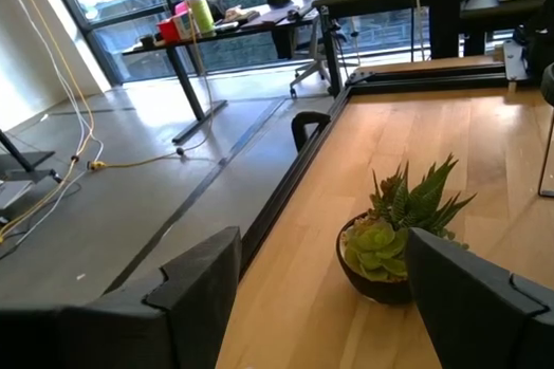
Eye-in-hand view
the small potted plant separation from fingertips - 0.23 meters
